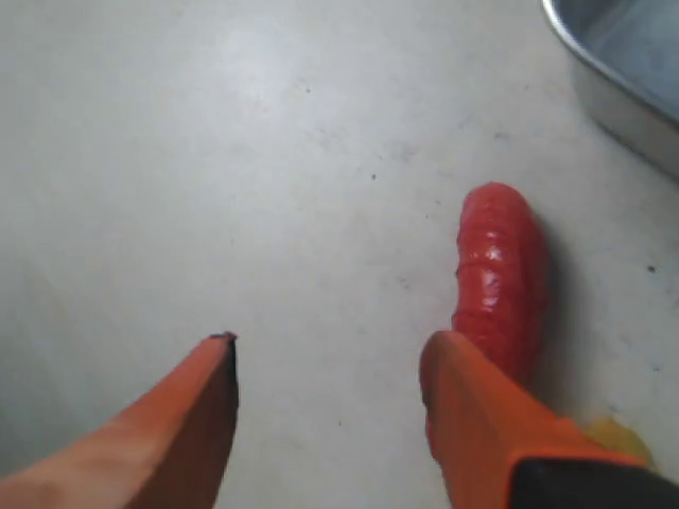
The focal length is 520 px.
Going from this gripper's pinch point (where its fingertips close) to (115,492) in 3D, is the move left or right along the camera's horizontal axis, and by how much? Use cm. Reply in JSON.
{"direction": "left", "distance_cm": 2.5}

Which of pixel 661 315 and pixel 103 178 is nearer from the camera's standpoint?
pixel 661 315

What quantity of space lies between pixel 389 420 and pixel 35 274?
199 millimetres

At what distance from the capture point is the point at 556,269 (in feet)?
0.61

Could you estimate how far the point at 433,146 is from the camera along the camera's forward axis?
0.21 m

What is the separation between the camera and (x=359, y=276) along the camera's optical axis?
0.694 feet

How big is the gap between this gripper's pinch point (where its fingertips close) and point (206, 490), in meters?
0.04

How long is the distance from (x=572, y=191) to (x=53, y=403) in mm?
248

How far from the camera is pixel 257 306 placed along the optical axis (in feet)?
0.74

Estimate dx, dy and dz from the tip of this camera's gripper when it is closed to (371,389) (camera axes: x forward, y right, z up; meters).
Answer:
(0.079, 0.014, -0.028)

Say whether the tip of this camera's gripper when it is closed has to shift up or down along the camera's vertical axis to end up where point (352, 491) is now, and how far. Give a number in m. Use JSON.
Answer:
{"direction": "down", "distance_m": 0.064}

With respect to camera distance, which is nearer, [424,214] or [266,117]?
[424,214]

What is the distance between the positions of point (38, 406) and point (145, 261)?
0.09 m

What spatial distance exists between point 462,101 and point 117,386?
0.20 metres

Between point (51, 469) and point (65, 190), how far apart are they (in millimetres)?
245

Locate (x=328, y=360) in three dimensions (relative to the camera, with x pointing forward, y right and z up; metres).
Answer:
(0.208, -0.004, -0.051)

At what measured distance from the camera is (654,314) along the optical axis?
0.568ft

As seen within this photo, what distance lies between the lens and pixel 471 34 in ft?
0.72

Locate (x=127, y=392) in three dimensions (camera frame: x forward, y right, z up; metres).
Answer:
(0.238, -0.095, -0.073)

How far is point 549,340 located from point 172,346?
0.515 feet

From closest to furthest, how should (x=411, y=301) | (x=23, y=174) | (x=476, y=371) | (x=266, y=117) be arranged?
(x=476, y=371)
(x=411, y=301)
(x=266, y=117)
(x=23, y=174)

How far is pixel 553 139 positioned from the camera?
19.8 cm

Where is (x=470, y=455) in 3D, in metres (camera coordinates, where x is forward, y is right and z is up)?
(0.092, 0.023, -0.039)

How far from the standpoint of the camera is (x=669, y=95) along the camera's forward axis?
18.4 centimetres

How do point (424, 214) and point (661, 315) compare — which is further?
point (424, 214)

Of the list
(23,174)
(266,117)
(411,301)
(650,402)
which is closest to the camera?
(650,402)

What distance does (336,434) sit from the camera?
0.657ft
